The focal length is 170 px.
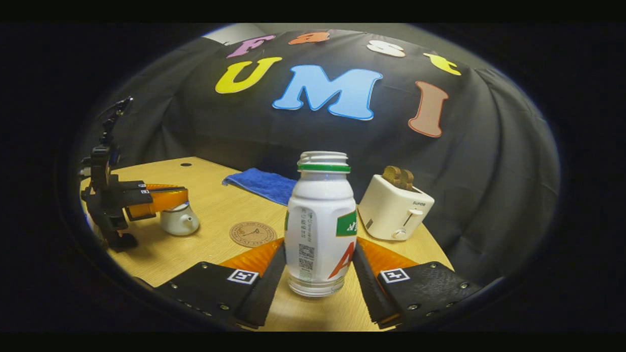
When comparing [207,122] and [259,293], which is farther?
[207,122]

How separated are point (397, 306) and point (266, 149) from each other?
2.079ft

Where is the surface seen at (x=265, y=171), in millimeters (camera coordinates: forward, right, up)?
(632, -185, 23)

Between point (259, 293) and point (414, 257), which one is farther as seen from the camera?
point (414, 257)

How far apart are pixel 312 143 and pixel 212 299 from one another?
1.825ft

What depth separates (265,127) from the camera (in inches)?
23.17

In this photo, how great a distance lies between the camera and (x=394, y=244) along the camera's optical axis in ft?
1.055

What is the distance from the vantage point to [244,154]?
63.7cm

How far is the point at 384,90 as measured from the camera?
467 millimetres

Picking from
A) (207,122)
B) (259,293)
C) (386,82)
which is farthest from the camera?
(207,122)

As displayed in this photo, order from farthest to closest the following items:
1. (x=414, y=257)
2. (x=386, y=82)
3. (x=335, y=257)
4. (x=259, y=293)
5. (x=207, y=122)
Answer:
(x=207, y=122) > (x=386, y=82) > (x=414, y=257) > (x=335, y=257) > (x=259, y=293)

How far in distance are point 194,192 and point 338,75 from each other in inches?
24.66

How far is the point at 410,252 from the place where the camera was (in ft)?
0.959

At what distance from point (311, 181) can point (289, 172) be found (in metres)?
0.506

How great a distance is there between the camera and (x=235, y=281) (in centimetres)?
5.9

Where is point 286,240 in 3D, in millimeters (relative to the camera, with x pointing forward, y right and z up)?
(118, -21, -56)

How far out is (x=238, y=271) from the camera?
6.9 centimetres

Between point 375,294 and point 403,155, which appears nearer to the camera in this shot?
point 375,294

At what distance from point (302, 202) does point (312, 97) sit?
53.7 cm

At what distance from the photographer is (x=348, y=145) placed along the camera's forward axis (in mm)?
536

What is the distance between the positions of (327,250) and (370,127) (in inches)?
19.79

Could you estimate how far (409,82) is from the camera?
17.30 inches

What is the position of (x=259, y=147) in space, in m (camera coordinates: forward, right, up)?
(0.614, -0.206, 0.132)
